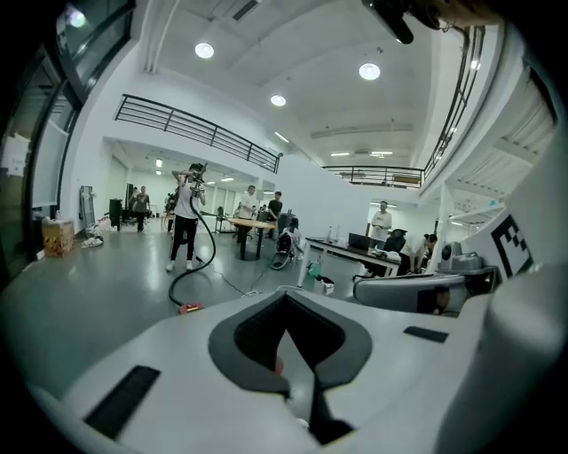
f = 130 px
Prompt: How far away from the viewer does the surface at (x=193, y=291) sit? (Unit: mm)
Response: 1319 millimeters

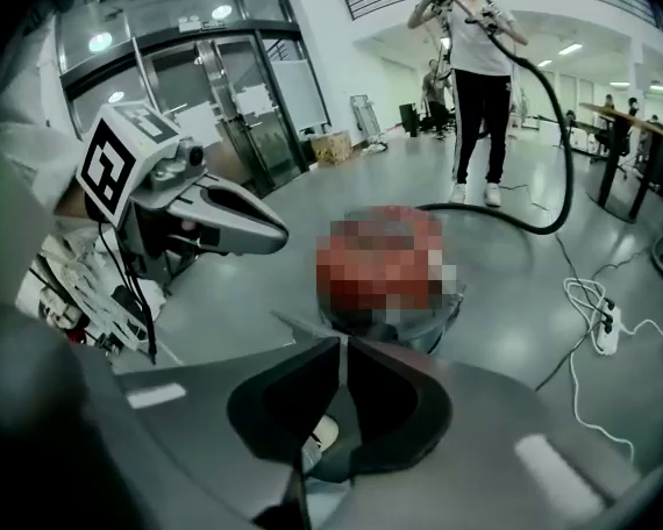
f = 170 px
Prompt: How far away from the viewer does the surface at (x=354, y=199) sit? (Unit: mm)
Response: 1543 millimeters

